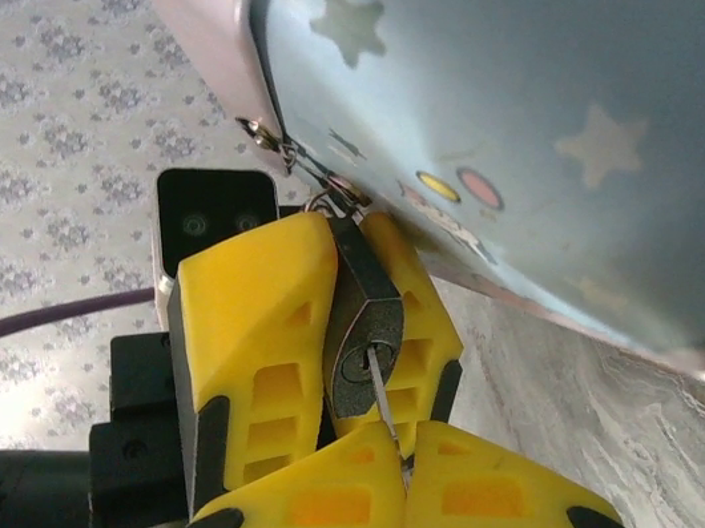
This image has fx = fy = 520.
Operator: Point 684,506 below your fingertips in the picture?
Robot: Yes.
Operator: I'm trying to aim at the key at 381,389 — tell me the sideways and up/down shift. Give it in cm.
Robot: 0.4 cm to the left, then 0.4 cm up.
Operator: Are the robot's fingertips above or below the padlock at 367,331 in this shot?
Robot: Below.
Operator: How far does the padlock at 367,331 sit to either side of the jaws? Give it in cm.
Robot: 0.7 cm to the left.
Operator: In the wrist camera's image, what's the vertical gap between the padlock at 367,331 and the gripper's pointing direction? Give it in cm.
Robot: 1.8 cm up.
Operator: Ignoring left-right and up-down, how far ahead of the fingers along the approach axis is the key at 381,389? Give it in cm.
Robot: 1.1 cm.
